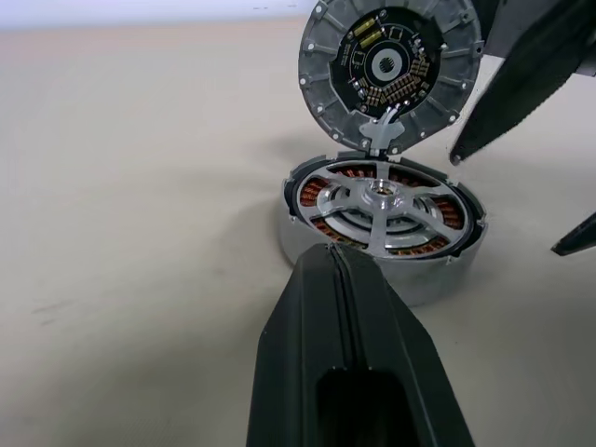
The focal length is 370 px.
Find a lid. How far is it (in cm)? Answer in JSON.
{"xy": [387, 67], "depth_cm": 17.2}
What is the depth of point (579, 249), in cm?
12.2
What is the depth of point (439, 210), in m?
0.170
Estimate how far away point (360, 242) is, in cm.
15.1
